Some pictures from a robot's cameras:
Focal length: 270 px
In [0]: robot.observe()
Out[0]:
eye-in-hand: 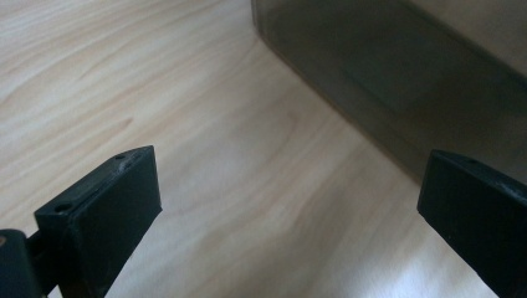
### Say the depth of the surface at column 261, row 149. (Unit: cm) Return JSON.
{"result_cm": 14.9}

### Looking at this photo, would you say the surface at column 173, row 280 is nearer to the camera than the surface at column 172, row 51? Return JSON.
{"result": true}

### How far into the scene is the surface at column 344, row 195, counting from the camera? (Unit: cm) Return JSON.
{"result_cm": 13.9}

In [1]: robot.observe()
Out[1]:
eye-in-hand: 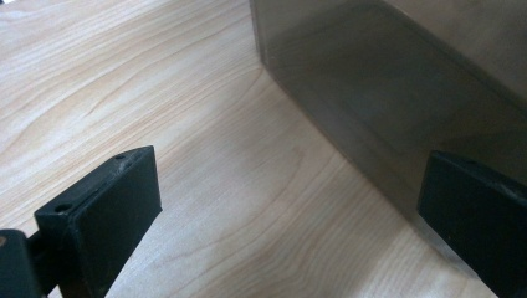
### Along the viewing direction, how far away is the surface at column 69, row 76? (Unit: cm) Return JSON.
{"result_cm": 18.3}

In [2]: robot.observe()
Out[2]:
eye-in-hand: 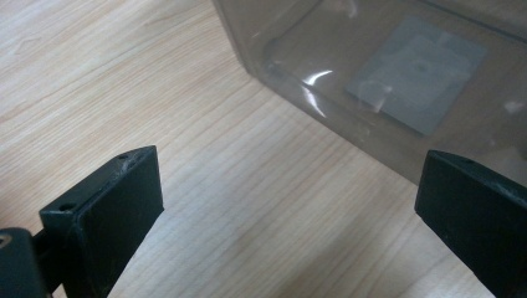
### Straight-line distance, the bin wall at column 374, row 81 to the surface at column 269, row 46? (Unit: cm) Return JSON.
{"result_cm": 7.1}

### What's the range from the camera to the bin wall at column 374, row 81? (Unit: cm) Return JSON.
{"result_cm": 15.9}

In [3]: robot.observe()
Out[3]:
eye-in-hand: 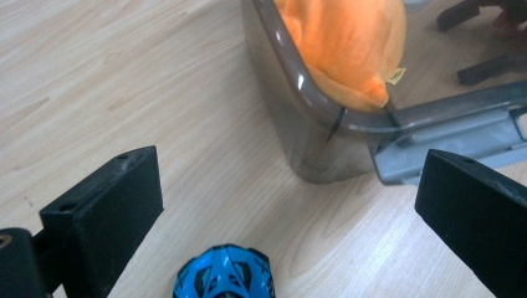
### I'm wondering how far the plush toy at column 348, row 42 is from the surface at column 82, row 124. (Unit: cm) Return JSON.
{"result_cm": 24.4}

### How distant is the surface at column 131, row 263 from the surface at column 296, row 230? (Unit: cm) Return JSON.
{"result_cm": 12.9}

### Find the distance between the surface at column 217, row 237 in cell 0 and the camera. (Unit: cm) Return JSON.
{"result_cm": 12.7}

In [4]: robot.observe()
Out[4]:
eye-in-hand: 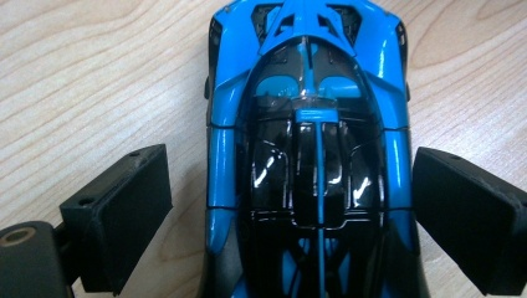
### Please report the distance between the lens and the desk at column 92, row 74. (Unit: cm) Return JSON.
{"result_cm": 11.4}

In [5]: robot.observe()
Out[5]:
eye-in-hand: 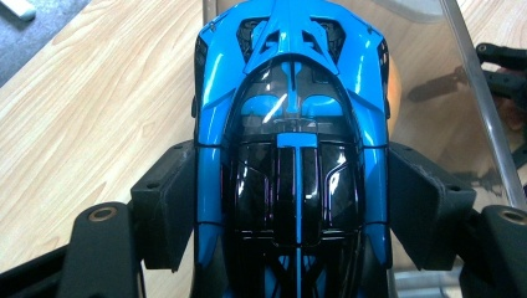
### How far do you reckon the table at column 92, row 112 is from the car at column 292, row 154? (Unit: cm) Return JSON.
{"result_cm": 32.4}

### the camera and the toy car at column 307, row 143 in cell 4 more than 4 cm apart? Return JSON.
{"result": true}

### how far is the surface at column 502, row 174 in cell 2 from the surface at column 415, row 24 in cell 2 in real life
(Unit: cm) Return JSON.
{"result_cm": 10.4}

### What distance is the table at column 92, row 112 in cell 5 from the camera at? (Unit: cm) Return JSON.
{"result_cm": 31.7}

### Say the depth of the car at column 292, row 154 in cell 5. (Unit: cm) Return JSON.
{"result_cm": 7.4}

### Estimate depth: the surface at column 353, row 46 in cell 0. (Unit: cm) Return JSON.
{"result_cm": 18.9}

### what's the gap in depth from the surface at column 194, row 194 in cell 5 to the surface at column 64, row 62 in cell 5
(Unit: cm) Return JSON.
{"result_cm": 25.6}

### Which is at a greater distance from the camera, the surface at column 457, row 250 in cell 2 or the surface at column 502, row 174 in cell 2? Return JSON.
{"result": "surface at column 502, row 174 in cell 2"}

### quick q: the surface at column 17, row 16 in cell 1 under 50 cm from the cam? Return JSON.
{"result": true}

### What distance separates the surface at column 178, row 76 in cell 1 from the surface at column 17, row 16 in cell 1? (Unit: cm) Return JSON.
{"result_cm": 14.5}

